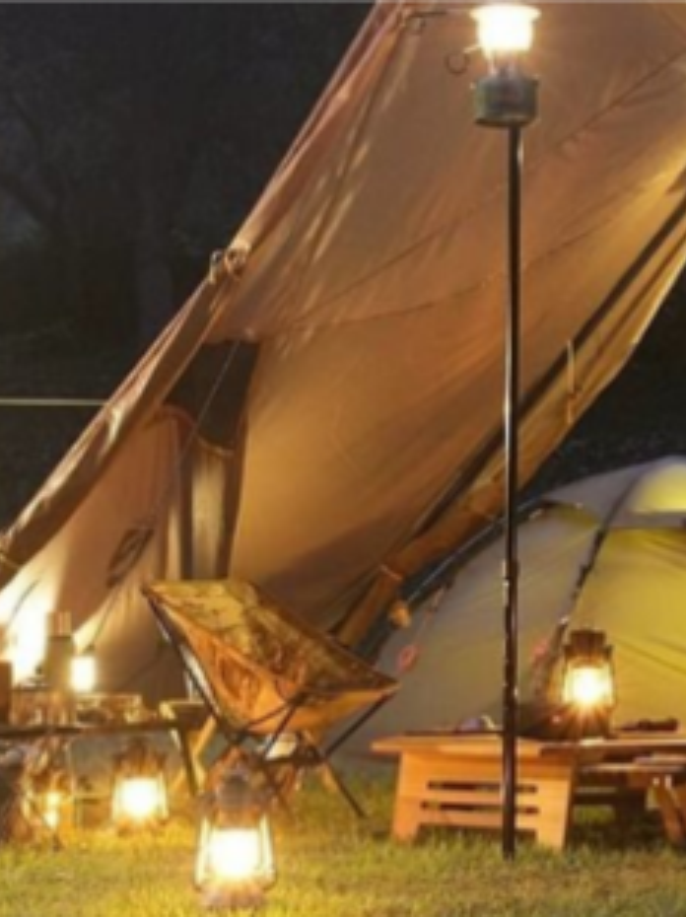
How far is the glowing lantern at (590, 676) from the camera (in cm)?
778.1
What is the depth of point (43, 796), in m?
7.547
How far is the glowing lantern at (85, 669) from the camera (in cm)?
819.5
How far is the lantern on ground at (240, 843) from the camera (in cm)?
585.9
